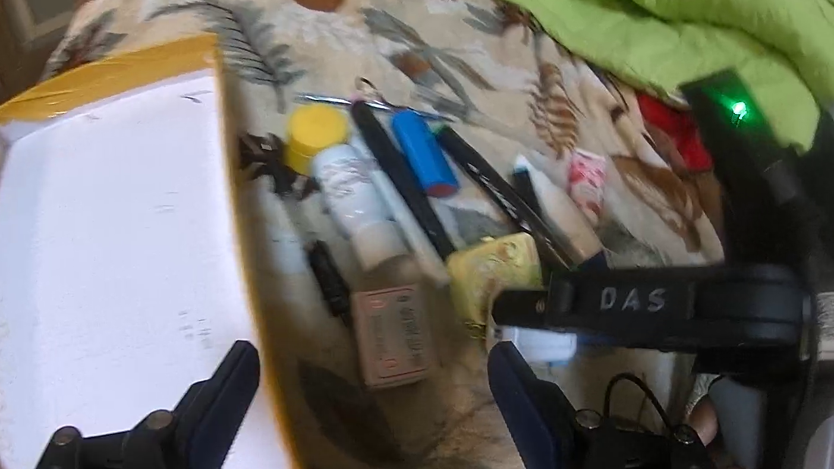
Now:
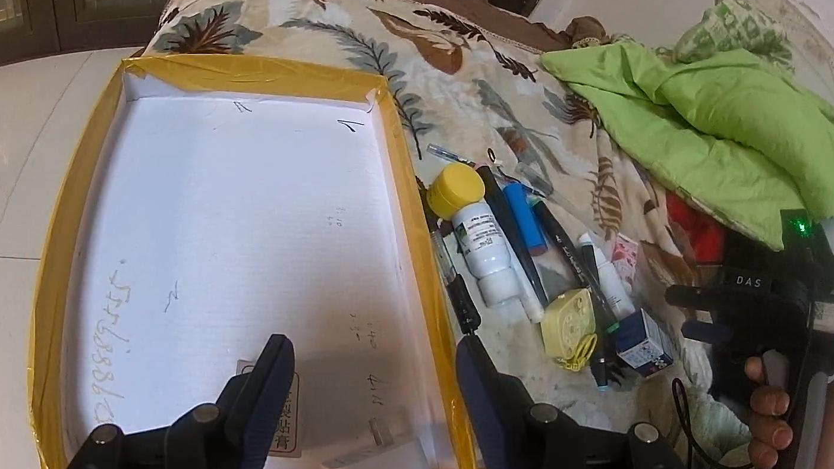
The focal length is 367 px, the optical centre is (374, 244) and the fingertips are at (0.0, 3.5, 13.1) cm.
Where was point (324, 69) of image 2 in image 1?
[155, 50]
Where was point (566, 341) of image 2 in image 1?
[483, 301]
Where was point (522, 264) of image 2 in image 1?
[413, 211]
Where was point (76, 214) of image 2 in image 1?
out of view
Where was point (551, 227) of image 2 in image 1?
[463, 157]
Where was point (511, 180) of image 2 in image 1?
[401, 109]
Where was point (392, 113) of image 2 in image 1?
[219, 71]
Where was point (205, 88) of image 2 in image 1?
[60, 112]
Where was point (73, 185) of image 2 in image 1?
out of view
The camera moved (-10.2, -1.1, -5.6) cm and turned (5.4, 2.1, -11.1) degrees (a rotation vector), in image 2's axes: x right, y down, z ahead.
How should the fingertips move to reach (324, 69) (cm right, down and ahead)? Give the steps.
Match in image 1: (155, 50)
Lens distortion: too large to triangulate
Depth ≈ 27.3 cm
Right of the camera ≈ -4.1 cm
Down from the camera ≈ -14.3 cm
From the fingertips = (right, down, depth) - fingertips = (-4.1, -14.3, 27.3) - (0.0, 3.5, 13.1) = (-4.1, -17.8, 14.2) cm
Between the fingers? no
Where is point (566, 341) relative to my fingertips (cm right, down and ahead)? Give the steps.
Match in image 1: (483, 301)
Lens distortion: too large to triangulate
Depth ≈ 25.1 cm
Right of the camera ≈ 15.0 cm
Down from the camera ≈ 7.6 cm
From the fingertips = (right, down, depth) - fingertips = (15.0, 7.6, 25.1) - (0.0, 3.5, 13.1) = (15.0, 4.1, 12.0) cm
Between the fingers? no
